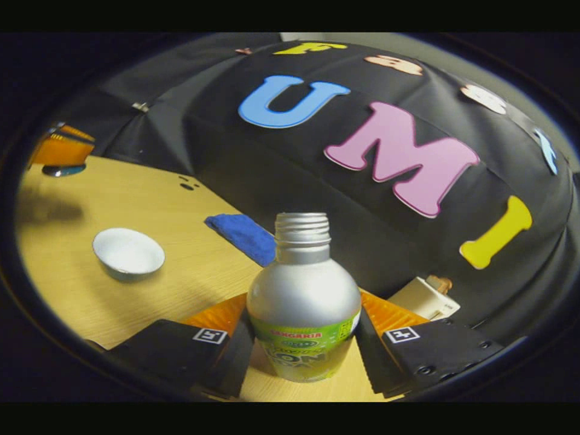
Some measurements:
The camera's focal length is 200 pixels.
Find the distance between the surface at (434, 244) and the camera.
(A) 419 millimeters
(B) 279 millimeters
A
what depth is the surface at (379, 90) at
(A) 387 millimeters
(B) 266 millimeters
A
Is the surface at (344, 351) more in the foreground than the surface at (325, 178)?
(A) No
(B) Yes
B
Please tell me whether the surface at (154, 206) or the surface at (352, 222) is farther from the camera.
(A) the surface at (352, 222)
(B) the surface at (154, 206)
A
